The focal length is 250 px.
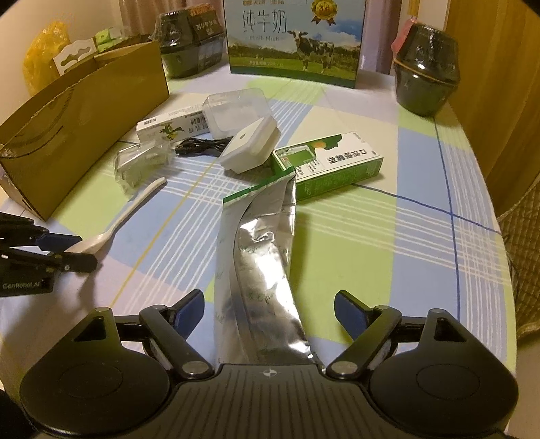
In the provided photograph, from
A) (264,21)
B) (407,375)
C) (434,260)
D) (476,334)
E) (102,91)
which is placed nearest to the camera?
(407,375)

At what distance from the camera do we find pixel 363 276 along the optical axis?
0.669 feet

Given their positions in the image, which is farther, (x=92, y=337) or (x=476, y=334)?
(x=476, y=334)

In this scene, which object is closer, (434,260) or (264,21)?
(434,260)

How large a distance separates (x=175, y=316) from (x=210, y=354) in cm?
8.5

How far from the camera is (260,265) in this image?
0.422 feet

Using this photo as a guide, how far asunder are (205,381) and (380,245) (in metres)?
0.21

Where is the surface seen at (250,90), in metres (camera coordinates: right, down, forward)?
(-0.026, -0.175, 0.313)

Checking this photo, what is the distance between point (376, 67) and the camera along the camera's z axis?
112.3 cm

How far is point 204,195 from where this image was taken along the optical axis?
0.27m

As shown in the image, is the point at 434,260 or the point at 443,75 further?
the point at 443,75

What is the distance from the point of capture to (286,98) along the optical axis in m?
0.41

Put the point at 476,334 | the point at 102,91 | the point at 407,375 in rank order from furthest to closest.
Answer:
the point at 102,91, the point at 476,334, the point at 407,375

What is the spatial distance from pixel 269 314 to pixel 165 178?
0.778 feet

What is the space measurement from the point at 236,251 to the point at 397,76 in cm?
45.6

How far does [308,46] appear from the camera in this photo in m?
0.40

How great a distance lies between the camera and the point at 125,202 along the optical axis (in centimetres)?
26.7

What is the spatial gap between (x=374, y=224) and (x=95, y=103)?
1.328 ft

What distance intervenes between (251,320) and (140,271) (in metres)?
0.14

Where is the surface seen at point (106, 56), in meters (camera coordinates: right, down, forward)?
(-0.348, -0.358, 0.376)

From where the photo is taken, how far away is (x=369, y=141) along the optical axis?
0.33m

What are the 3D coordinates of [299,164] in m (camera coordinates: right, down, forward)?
(0.030, -0.056, 0.251)

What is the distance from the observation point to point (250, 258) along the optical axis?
131mm
